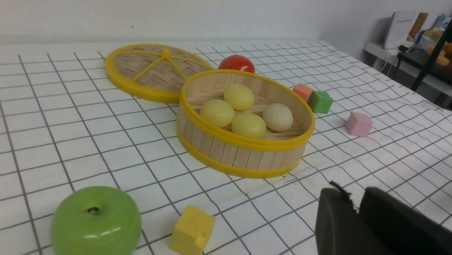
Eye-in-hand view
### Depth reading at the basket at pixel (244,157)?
44cm

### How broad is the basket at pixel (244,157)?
20cm

